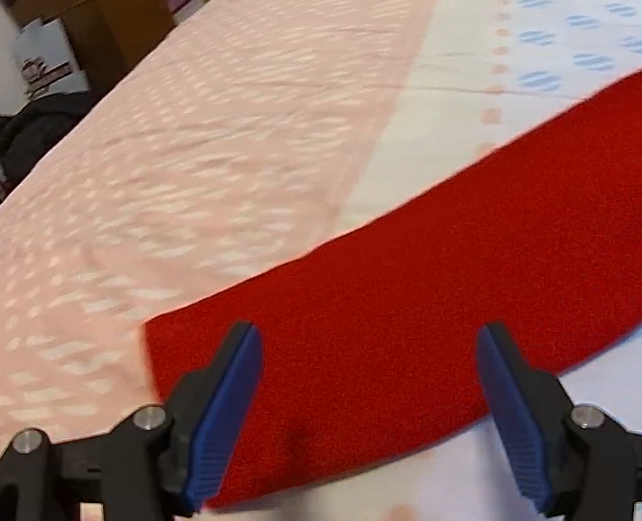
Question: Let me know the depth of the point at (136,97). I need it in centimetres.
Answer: roughly 38.7 centimeters

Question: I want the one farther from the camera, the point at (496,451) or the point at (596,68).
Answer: the point at (596,68)

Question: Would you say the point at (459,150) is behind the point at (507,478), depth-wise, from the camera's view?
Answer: yep

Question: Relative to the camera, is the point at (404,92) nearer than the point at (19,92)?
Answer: yep

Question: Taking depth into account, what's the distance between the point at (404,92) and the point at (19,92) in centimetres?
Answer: roughly 188.8 centimeters

